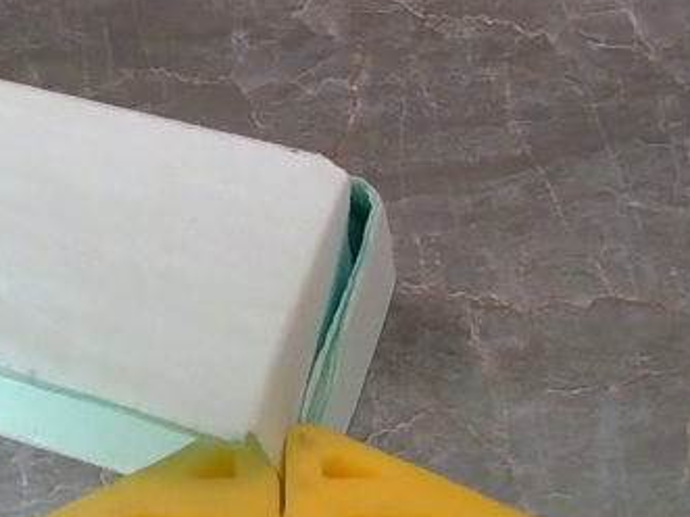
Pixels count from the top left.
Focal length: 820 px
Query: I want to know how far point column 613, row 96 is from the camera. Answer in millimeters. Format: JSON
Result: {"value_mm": 203}
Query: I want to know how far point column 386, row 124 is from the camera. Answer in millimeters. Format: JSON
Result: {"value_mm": 206}
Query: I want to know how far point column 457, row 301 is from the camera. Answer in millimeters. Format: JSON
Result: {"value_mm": 200}
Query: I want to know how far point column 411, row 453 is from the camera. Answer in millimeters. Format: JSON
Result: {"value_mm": 197}
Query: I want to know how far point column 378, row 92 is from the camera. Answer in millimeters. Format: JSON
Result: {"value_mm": 207}
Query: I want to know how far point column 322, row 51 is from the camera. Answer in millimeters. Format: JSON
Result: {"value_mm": 210}
